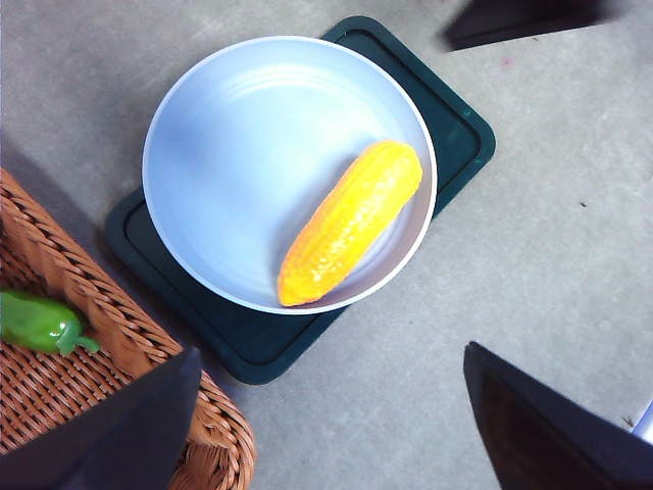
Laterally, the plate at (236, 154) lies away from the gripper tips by 7 centimeters left.
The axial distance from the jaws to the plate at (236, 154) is 24 centimeters.
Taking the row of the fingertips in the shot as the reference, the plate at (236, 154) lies above it.
